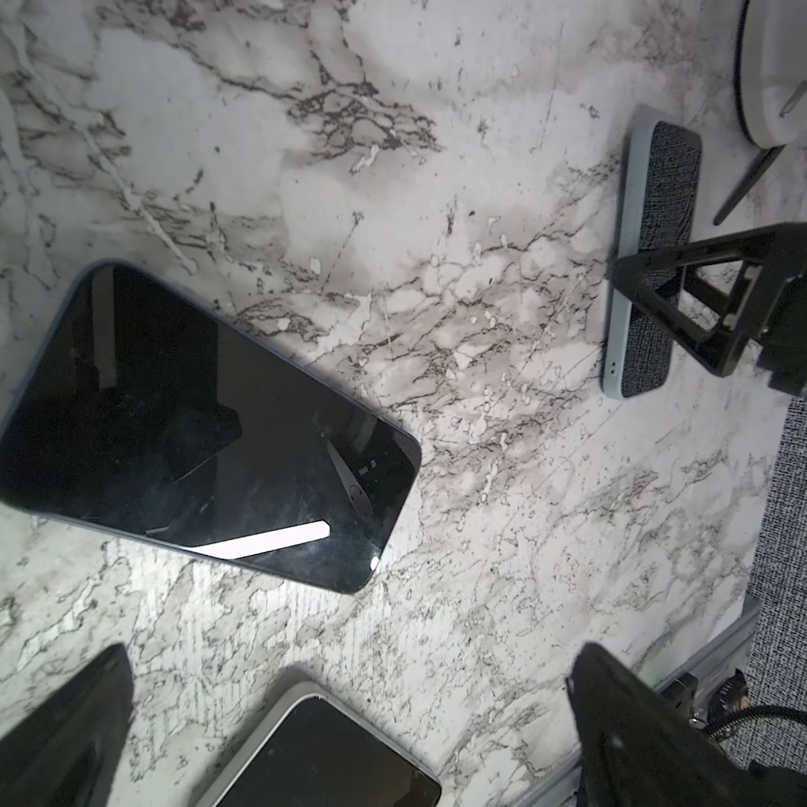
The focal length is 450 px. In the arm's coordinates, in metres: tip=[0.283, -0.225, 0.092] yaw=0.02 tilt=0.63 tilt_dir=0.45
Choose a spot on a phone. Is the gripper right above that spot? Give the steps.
Phone: at (171, 438)
Spot straight below the gripper: (220, 528)
Error right in the picture ≈ -0.014 m
Error up in the picture ≈ 0.032 m
Picture right, in the arm's axes = (cos(yaw), sin(yaw)) = (cos(0.02), sin(0.02)) = (1.000, 0.020)
Picture up, in the arm's axes = (-sin(yaw), cos(yaw)) = (-0.020, 1.000)
Move = error right × picture right + error up × picture up = -0.014 × (1.000, 0.020) + 0.032 × (-0.020, 1.000) = (-0.015, 0.032) m
New position = tip + move = (0.283, -0.225) + (-0.015, 0.032) = (0.268, -0.193) m
Distance to move = √((-0.015)² + 0.032²) = 0.035 m
Lined up (within 0.02 m)? 0.035 ≥ 0.02, so no
